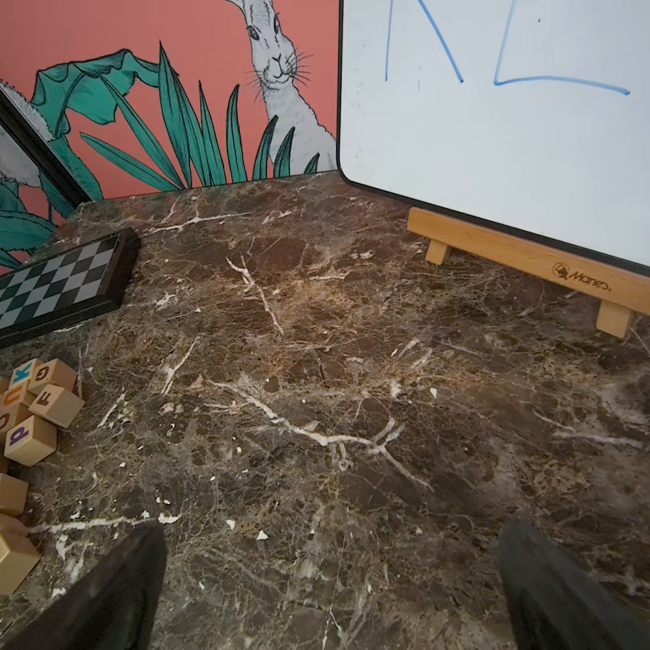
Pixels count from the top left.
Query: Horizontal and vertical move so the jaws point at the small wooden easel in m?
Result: 0.195 right, 0.005 up
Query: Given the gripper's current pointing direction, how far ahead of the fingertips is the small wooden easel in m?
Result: 0.162
